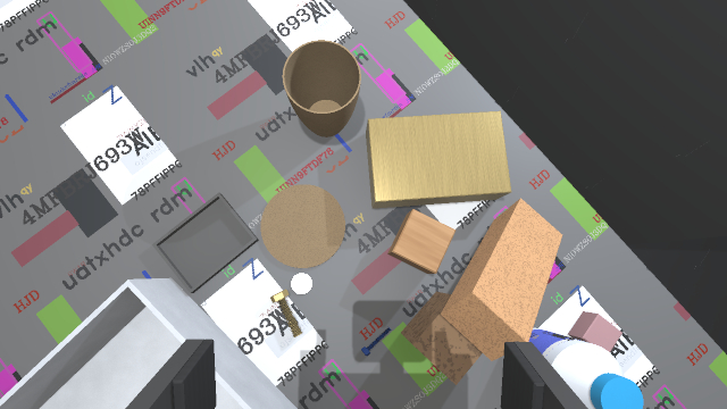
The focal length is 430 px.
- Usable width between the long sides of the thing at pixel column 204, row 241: 6 cm
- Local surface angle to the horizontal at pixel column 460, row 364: 0 degrees
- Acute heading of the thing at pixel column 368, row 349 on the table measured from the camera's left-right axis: 42 degrees
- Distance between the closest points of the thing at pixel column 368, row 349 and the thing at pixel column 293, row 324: 6 cm
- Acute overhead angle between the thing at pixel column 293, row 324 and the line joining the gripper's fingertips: 62 degrees
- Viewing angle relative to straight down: 9 degrees
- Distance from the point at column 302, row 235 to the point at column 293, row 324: 9 cm
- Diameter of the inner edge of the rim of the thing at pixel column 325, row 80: 6 cm
